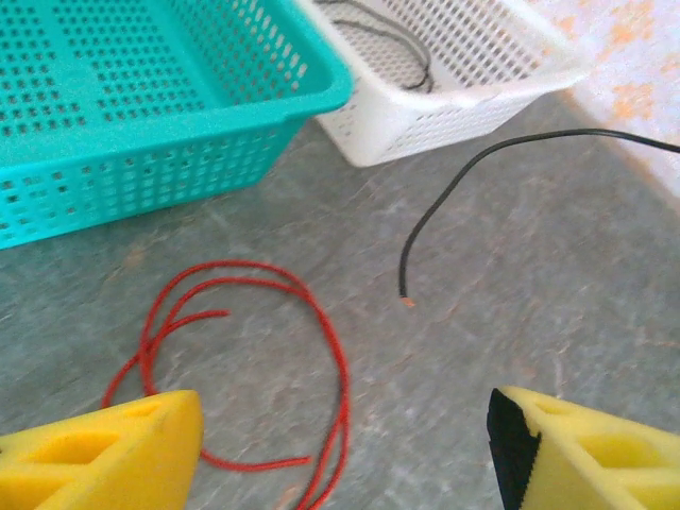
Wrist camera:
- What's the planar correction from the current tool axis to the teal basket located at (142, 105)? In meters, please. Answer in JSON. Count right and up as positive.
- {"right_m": -0.157, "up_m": 0.036}
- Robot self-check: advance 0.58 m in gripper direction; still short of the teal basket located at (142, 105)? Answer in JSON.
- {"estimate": false}
